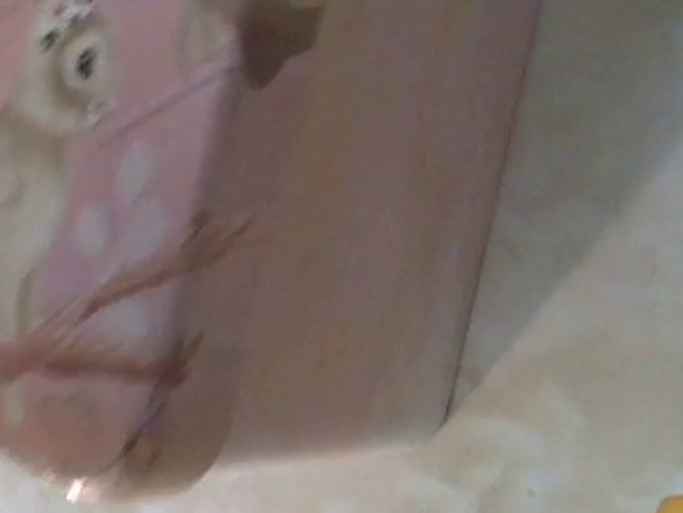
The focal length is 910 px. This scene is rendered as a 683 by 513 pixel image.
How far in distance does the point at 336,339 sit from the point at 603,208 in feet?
0.20

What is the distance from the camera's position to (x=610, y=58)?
0.17 metres

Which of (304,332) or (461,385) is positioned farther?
(461,385)

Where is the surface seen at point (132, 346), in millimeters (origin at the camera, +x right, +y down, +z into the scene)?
(-26, 11, 112)

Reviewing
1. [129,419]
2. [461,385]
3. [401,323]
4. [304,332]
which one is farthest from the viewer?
[461,385]

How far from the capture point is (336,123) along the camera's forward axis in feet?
0.42

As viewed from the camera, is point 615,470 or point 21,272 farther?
point 615,470

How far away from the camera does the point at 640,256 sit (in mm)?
167

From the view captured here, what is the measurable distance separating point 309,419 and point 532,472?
2.04 inches

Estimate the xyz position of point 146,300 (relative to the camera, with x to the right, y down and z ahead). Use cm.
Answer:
(-2.4, 0.5, 11.1)

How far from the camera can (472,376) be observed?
18.1cm

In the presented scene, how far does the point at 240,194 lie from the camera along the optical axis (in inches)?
4.48

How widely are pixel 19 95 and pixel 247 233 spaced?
4.5 centimetres

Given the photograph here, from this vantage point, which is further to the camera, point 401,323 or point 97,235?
point 401,323

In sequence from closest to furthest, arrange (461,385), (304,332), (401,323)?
(304,332) → (401,323) → (461,385)

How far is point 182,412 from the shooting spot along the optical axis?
0.11 meters

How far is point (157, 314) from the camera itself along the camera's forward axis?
0.363ft

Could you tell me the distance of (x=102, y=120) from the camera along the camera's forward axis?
0.392 ft

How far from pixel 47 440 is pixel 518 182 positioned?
0.337 ft

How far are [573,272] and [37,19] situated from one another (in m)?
0.10

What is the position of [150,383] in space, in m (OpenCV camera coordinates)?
(-0.024, 0.016, 0.111)

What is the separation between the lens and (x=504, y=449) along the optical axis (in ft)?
0.58
